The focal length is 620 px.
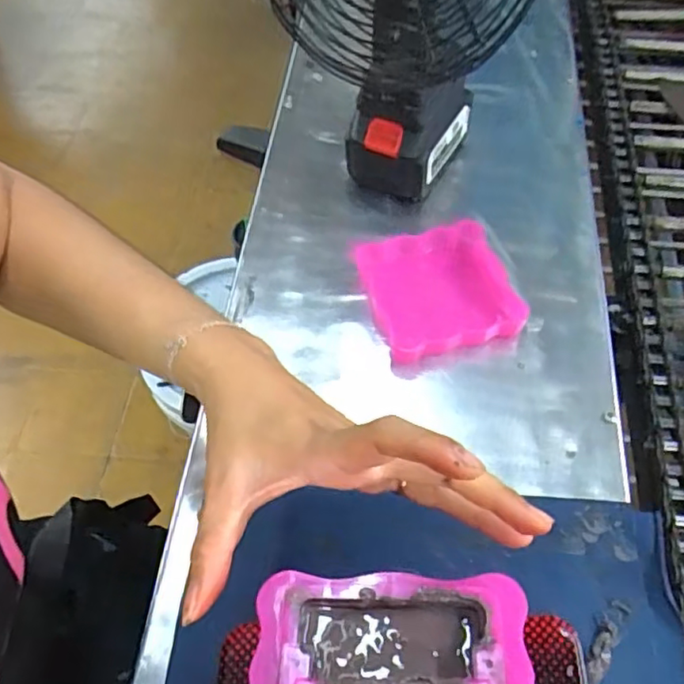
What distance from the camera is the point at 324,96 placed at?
0.663 meters

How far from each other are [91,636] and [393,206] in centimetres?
40.6

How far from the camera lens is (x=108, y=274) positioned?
1.128 ft

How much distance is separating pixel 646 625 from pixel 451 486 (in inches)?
7.40

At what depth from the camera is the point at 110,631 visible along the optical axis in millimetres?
387

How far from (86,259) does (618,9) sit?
0.696 meters

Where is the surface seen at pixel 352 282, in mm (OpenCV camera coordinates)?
(9, -45, 504)

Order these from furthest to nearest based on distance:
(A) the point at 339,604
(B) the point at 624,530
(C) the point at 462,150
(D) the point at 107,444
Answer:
(D) the point at 107,444 → (C) the point at 462,150 → (B) the point at 624,530 → (A) the point at 339,604

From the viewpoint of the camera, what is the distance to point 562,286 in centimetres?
49.8

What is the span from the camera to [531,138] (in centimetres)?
61.2

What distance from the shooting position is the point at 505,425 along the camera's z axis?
0.420m

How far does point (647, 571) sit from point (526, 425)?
120 millimetres

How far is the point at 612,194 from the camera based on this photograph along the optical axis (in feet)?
1.875

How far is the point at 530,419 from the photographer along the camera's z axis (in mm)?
420

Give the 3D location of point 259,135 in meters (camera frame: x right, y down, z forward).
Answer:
(-0.211, -0.527, 1.717)

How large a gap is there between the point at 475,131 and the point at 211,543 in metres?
0.489

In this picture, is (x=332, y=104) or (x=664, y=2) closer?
(x=332, y=104)

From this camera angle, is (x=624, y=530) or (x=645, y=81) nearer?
(x=624, y=530)

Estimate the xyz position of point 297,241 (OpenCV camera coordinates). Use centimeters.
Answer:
(-3.6, -7.9, 52.6)

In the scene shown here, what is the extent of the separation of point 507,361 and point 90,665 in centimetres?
34.7

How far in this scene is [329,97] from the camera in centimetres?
66.7

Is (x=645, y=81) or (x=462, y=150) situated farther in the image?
(x=645, y=81)

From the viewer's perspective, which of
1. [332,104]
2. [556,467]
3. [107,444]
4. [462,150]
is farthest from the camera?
[107,444]
